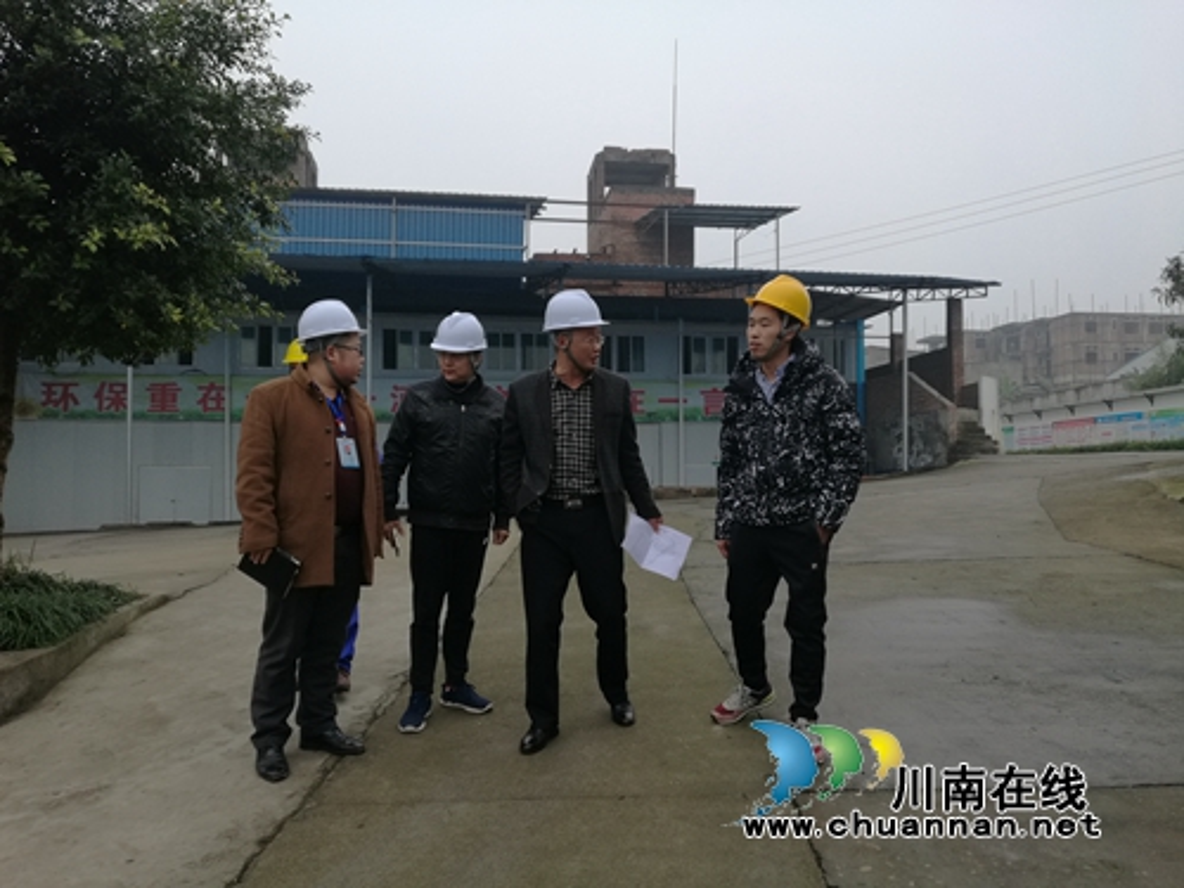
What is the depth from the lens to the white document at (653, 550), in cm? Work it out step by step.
Edges: (625, 533), (686, 558)
Actual size across the view ~ 26.3 cm
Size in pixels = sqrt((686 - 625)**2 + (558 - 533)**2) = 66 px
Focal length ~ 920 px
Depth = focal length * actual size / size in pixels = 920 * 26.3 / 66 = 366.6 cm
